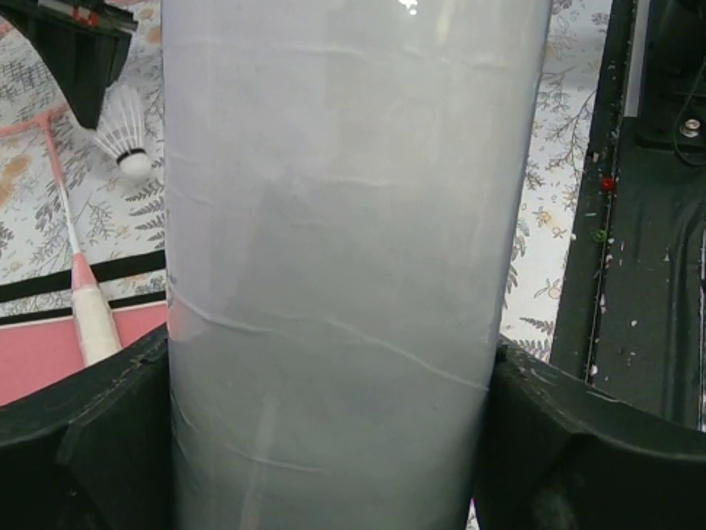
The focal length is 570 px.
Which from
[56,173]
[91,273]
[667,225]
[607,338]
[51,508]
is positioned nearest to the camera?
[51,508]

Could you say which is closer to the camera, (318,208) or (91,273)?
(318,208)

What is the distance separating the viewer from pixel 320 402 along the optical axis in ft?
0.277

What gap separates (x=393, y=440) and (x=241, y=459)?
2.4 cm

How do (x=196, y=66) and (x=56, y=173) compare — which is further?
(x=56, y=173)

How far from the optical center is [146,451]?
0.101 m

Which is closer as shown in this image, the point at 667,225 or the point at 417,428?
the point at 417,428

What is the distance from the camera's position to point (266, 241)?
3.08 inches

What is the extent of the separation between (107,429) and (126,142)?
472mm

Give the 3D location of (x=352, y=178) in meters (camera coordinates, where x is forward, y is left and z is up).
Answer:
(0.075, 0.000, 0.011)

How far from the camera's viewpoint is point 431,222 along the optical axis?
0.079 m

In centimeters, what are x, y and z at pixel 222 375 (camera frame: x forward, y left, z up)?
(8.7, 2.0, -1.7)

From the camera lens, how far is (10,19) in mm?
425

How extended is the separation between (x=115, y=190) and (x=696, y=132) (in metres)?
0.485

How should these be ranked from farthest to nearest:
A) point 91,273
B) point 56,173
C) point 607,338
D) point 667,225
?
point 56,173 > point 91,273 > point 667,225 > point 607,338

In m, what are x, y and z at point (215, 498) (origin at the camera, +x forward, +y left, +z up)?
(0.096, 0.023, -0.039)

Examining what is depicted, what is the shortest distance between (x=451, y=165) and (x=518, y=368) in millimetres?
45

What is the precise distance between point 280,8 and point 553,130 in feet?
1.450

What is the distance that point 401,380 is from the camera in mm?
86

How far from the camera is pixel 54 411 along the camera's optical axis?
81 mm

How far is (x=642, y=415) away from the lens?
86mm

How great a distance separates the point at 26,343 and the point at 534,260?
0.383 m

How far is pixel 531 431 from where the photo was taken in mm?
90
